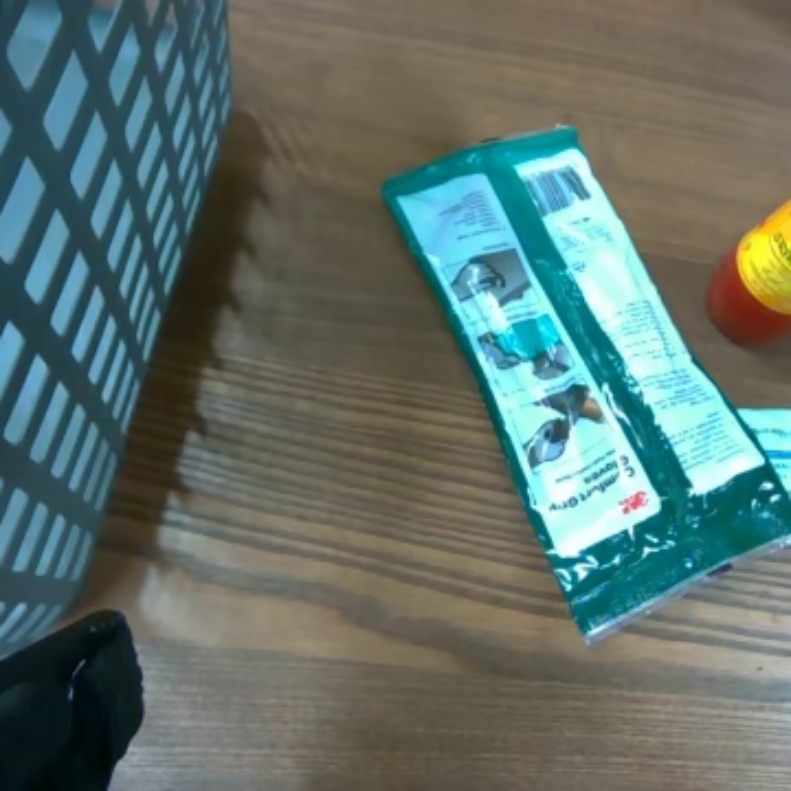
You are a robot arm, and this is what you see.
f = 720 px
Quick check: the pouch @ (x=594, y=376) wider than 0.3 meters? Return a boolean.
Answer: false
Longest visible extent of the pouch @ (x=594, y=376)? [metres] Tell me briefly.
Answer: Looks like 0.294 meters.
